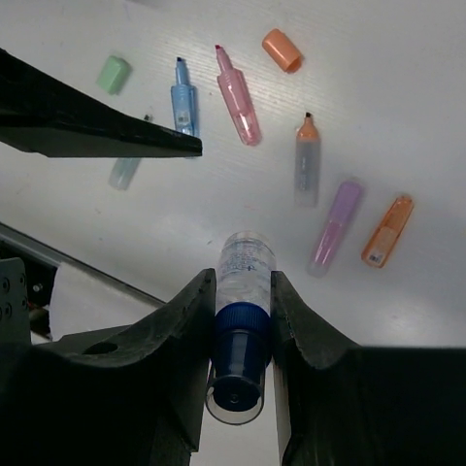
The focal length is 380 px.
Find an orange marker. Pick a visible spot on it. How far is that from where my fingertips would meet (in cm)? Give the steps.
Where the fingertips would meet: pixel (241, 279), depth ≈ 14.9 cm
Orange marker: pixel (385, 231), depth ≈ 41.7 cm
Forward = object depth − fingertip depth = 41.7 − 14.9 = 26.8 cm
Right of the fingertips ≈ 14.7 cm
Down from the fingertips ≈ -1.8 cm
Distance = √(forward² + right² + down²) = √(26.8² + 14.7² + (-1.8)²) = 30.6 cm
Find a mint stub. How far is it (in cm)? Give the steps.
Position in the image: (114, 74)
Edges: (105, 91), (122, 58)
Size in the image = √((122 − 105)² + (91 − 58)²) = 37 px
Physical size ≈ 4.3 cm
Distance from the camera = focal length × physical size ÷ size in the image = 380 × 4.3 ÷ 37 = 44.2 cm
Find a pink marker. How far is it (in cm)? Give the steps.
Position in the image: (237, 95)
Edges: (218, 45), (253, 145)
Size in the image = √((253 − 218)² + (145 − 45)²) = 106 px
Physical size ≈ 11.5 cm
Distance from the camera = focal length × physical size ÷ size in the image = 380 × 11.5 ÷ 106 = 41.2 cm
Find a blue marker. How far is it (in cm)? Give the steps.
Position in the image: (183, 97)
Edges: (171, 99), (196, 96)
Size in the image = √((196 − 171)² + (99 − 96)²) = 25 px
Physical size ≈ 2.9 cm
Distance from the camera = focal length × physical size ÷ size in the image = 380 × 2.9 ÷ 25 = 44.1 cm
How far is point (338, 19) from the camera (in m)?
0.387
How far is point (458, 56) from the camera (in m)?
0.369
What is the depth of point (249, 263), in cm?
15.6
